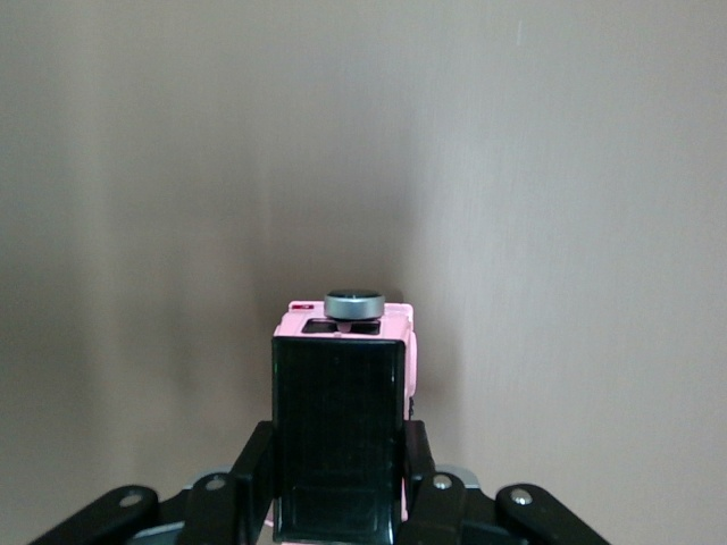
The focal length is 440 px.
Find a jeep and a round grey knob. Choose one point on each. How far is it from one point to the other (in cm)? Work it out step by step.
Jeep: pixel (337, 420), depth ≈ 13.2 cm
Round grey knob: pixel (353, 305), depth ≈ 14.1 cm
Offset across the image ≈ 3.4 cm
Depth offset = 14.1 - 13.2 = 0.9 cm
Total distance = √(offset across the image² + depth offset²) = √(3.4² + 0.9²) = 3.5 cm
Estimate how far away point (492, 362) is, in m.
0.172
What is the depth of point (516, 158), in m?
0.164
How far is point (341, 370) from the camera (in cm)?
13.1
